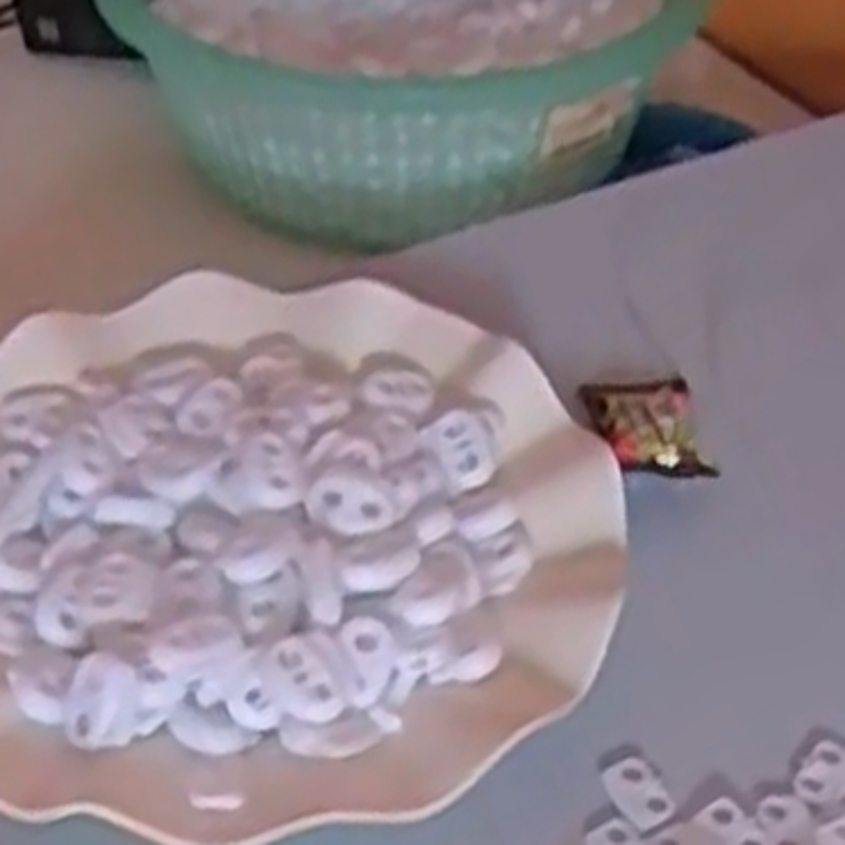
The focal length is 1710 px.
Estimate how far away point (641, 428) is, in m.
0.481
